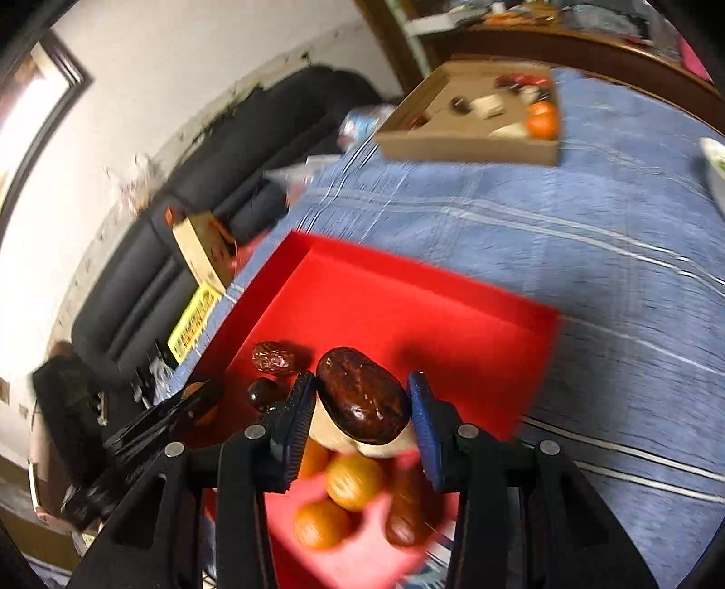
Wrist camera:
quick check: the glossy dark date at (358, 401) or the point at (293, 354) closer to cam? Answer in a sentence. Don't guess: give "null" if it isn't shown.
Of the glossy dark date at (358, 401) and the point at (293, 354), nearest the camera position is the glossy dark date at (358, 401).
What's the camera depth reading for the cardboard tray? Answer in a sentence. Don't guess: give "null" if it isn't shown.
By my estimate, the cardboard tray is 222 mm from the camera.
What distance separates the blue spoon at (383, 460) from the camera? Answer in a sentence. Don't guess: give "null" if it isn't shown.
null
The point at (227, 115) — depth? Answer in a sentence.
The camera depth at the point at (227, 115) is 849 mm.
